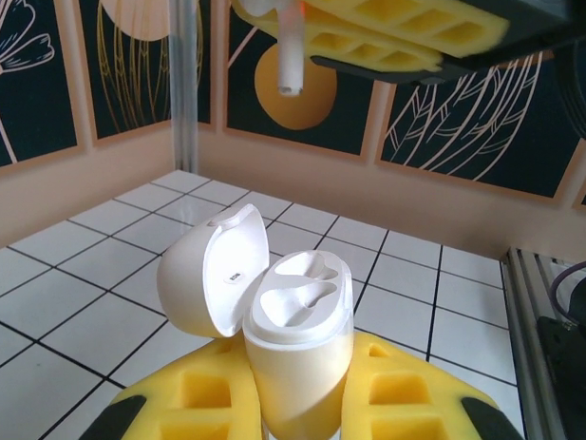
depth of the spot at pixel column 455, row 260 649 millimeters
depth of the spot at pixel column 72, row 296 470 millimeters
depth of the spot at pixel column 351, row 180 784 millimeters
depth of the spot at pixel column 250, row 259 93 millimeters
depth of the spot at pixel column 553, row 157 634 millimeters
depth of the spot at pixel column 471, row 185 703 millimeters
